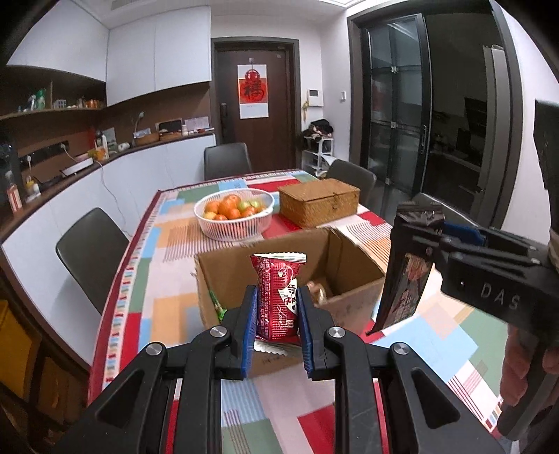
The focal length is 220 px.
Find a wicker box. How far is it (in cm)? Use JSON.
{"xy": [318, 203], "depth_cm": 63.6}
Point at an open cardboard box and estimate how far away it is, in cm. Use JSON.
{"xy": [353, 279], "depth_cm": 33.3}
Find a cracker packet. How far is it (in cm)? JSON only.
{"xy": [405, 279], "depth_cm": 14.0}
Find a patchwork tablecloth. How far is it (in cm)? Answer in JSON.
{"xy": [147, 279], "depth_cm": 46.7}
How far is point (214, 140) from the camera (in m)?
1.764
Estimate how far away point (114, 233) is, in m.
0.772
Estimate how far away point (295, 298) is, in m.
0.117
